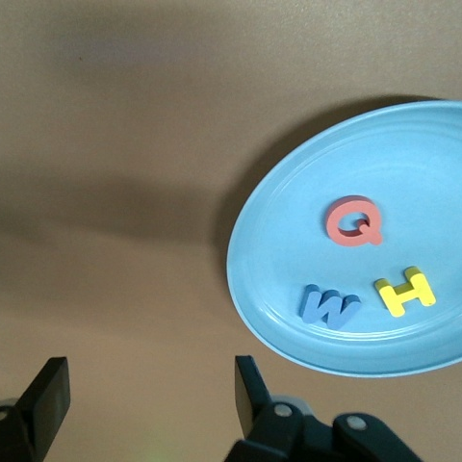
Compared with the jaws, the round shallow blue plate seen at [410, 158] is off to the right.
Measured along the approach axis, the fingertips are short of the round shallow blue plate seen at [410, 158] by 5.8 centimetres.
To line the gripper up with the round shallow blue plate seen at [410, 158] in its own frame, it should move 14.5 centimetres right and 9.6 centimetres up.
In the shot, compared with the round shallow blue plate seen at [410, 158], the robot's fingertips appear lower.
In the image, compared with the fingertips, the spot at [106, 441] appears lower.
